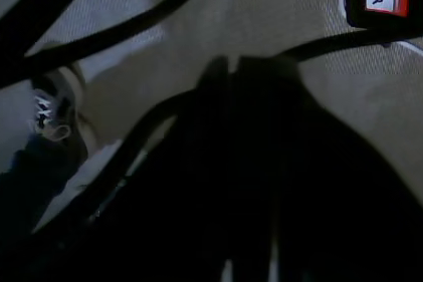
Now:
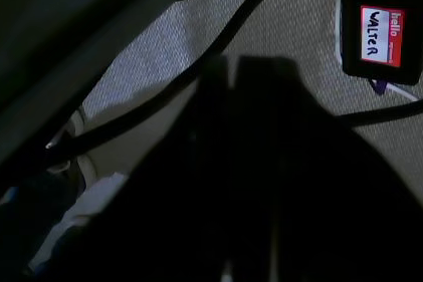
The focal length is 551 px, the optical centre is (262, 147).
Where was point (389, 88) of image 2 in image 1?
[396, 43]
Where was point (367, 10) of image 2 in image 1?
out of view
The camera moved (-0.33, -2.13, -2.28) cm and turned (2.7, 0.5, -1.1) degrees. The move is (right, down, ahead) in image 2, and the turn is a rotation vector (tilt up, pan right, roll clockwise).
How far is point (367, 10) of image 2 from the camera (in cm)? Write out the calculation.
In image 1: out of view, so can't triangulate
Estimated depth ≈ 64.7 cm
